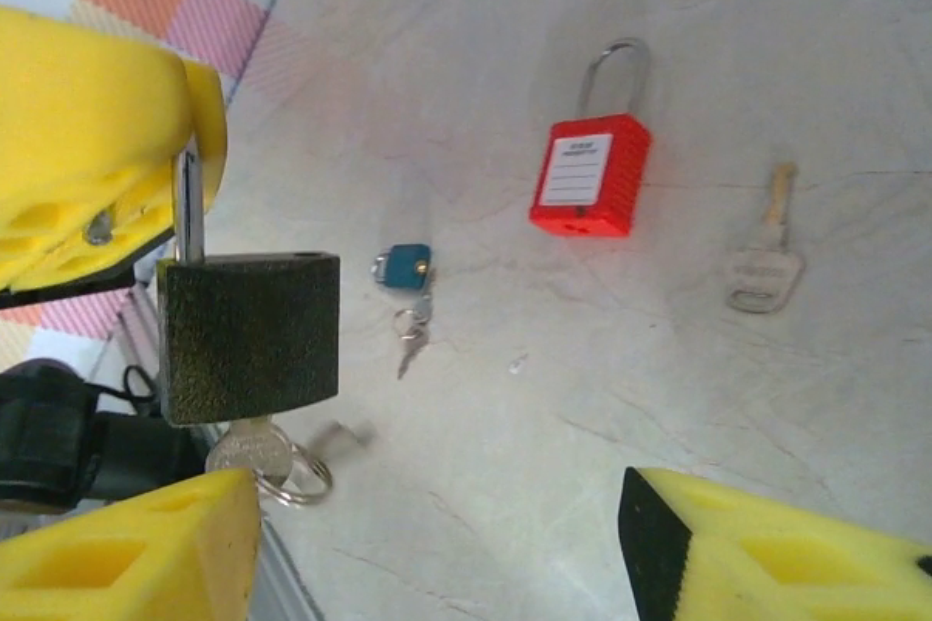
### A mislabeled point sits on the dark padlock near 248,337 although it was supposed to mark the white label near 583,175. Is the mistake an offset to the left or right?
left

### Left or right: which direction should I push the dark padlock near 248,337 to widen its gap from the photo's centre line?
left

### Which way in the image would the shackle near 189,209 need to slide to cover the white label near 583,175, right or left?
right

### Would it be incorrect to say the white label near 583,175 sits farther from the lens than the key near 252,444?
no

